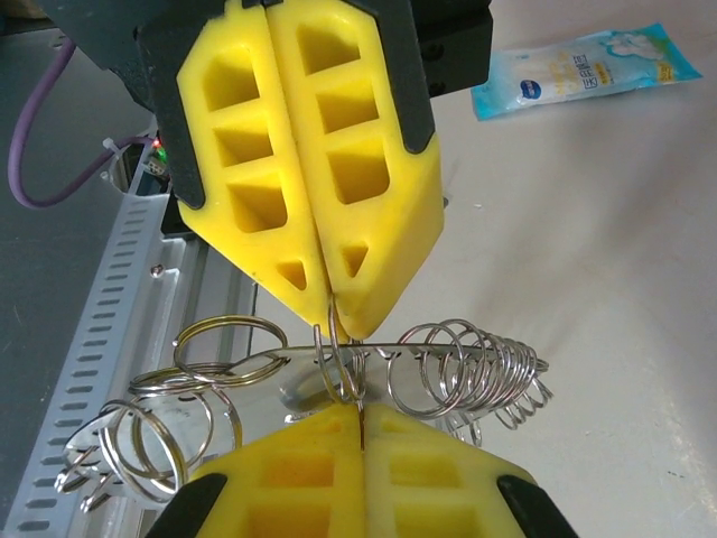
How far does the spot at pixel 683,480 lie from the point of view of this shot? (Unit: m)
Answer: Looks like 0.214 m.
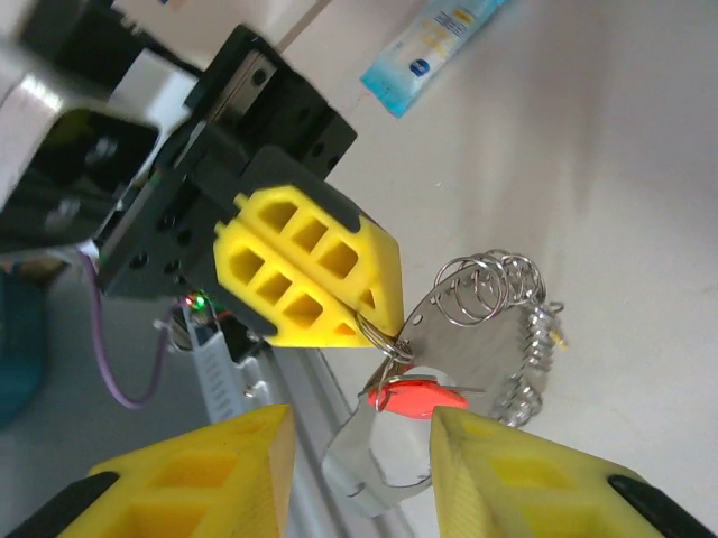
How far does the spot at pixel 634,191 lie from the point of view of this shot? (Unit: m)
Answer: Looks like 0.282 m.
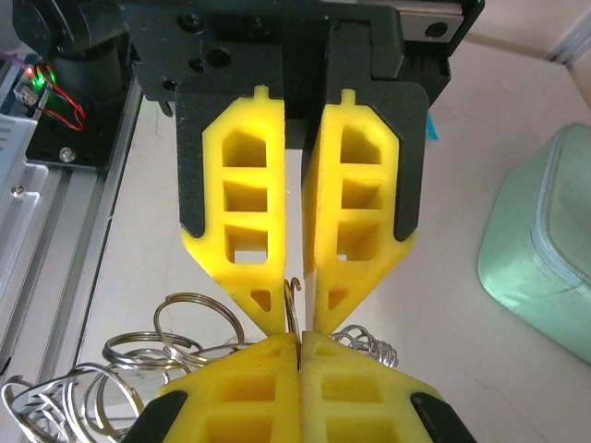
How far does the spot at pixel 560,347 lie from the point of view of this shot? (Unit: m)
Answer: Looks like 0.373 m.
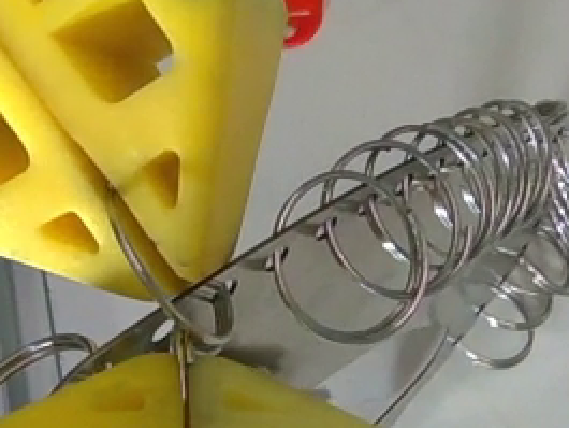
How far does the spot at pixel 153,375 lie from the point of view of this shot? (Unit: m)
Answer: Looks like 0.087 m.
